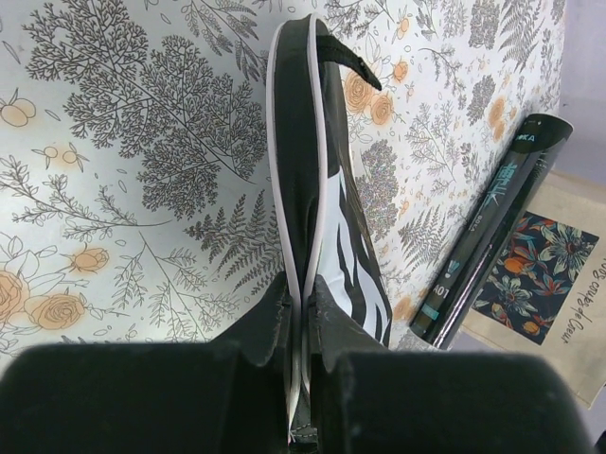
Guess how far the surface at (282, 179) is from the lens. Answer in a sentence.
The surface at (282, 179) has a depth from the camera of 0.125 meters.
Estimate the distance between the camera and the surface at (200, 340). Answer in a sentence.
In camera coordinates, the surface at (200, 340) has a depth of 0.326 meters.
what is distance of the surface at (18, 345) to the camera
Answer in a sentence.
The z-distance from the camera to the surface at (18, 345) is 0.226 meters.
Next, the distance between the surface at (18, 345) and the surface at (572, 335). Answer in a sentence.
The real-world distance between the surface at (18, 345) and the surface at (572, 335) is approximately 0.750 meters.
